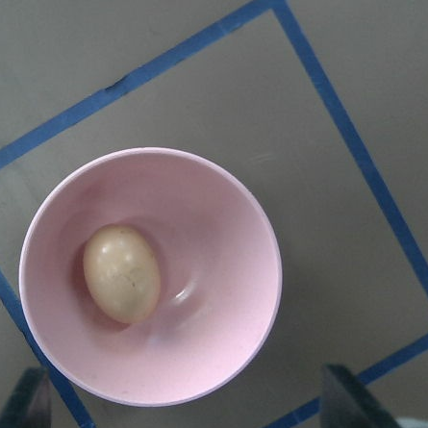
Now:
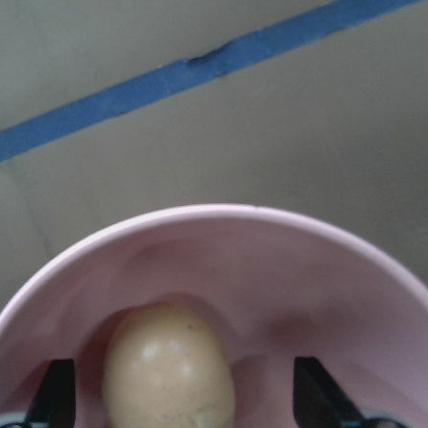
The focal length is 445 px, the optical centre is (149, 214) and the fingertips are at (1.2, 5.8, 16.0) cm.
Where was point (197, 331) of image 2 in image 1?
[127, 233]
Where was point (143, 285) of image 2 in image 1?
[97, 219]
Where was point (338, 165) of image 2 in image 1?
[199, 132]
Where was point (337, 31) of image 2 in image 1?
[181, 60]
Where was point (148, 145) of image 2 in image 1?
[92, 139]
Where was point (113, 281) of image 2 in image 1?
[80, 215]
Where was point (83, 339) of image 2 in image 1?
[71, 259]
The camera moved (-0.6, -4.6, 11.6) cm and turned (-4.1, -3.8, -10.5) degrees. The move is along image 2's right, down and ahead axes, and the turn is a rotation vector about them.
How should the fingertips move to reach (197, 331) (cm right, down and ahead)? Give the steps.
Same point in image 1: (127, 233)
Lens distortion: small
Corrected for the turn = (127, 233) rotated by (4.1, 3.8, 10.5) degrees = (156, 200)
Parallax in y = 200 - 331 = -131 px
Pixels from centre = 200 - 214 = -14 px
Depth = (focal length * move down - pixels from centre * move ahead) / parallax = (445 * (-4.6) - (-14) * 11.6) / (-131) = (-2047 - (-162.4)) / (-131) = -1884.6 / (-131) = 14.4 cm
Right of the camera = (x - centre x) * depth / focal length = (197 - 149) * 14.4 / 445 = 1.6 cm
Down from the camera = (y - centre y) * depth / focal length = (331 - 214) * 14.4 / 445 = 3.8 cm
Offset = (right, down, depth) - fingertips = (1.6, 3.8, 14.4) - (1.2, 5.8, 16.0) = (0.4, -2.0, -1.6) cm
Between the fingers? no
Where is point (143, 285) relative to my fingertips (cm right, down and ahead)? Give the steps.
Same point in image 1: (97, 219)
Lens distortion: small
Corrected for the turn = (97, 219) rotated by (4.1, 3.8, 10.5) degrees = (129, 181)
Parallax in y = 181 - 285 = -104 px
Pixels from centre = 181 - 214 = -33 px
Depth = (focal length * move down - pixels from centre * move ahead) / parallax = (445 * (-4.6) - (-33) * 11.6) / (-104) = (-2047 - (-382.8)) / (-104) = -1664.2 / (-104) = 16.0 cm
Right of the camera = (x - centre x) * depth / focal length = (143 - 149) * 16.0 / 445 = -0.2 cm
Down from the camera = (y - centre y) * depth / focal length = (285 - 214) * 16.0 / 445 = 2.6 cm
Offset = (right, down, depth) - fingertips = (-0.2, 2.6, 16.0) - (1.2, 5.8, 16.0) = (-1.4, -3.2, 0.0) cm
Between the fingers? no
